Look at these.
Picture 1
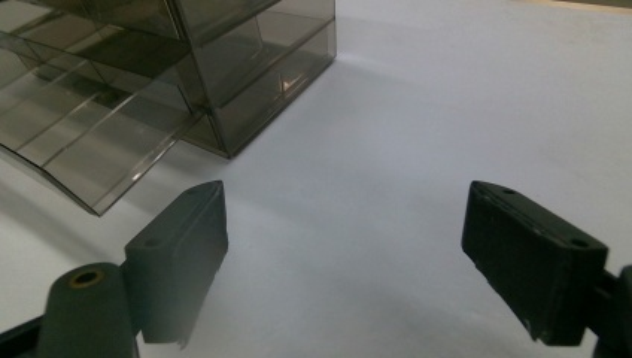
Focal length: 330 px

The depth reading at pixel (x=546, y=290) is 2.6 inches.
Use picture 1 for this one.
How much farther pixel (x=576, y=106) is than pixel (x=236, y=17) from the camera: 1.6 inches.
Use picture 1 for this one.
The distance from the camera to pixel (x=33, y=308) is 5.6 inches.
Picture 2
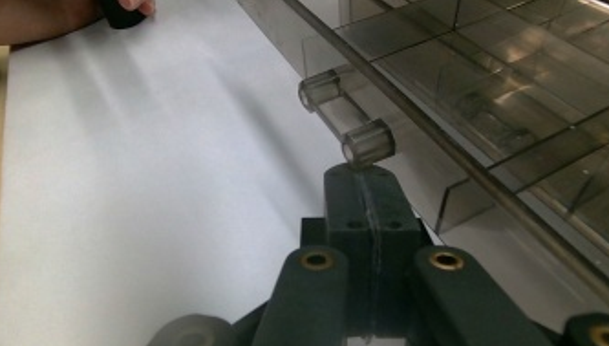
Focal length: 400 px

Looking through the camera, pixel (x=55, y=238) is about 6.4 inches away.
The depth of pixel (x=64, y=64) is 9.9 inches.
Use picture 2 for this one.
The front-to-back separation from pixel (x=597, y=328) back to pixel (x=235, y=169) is 4.7 inches.
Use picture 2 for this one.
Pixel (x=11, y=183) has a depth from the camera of 7.3 inches.
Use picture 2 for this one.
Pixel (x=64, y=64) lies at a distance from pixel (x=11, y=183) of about 3.9 inches.
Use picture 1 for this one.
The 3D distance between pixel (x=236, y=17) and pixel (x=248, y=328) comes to 5.7 inches.
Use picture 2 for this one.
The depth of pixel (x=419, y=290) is 2.6 inches.
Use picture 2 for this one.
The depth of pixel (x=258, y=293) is 5.3 inches.
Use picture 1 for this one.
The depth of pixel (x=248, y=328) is 5.1 inches.
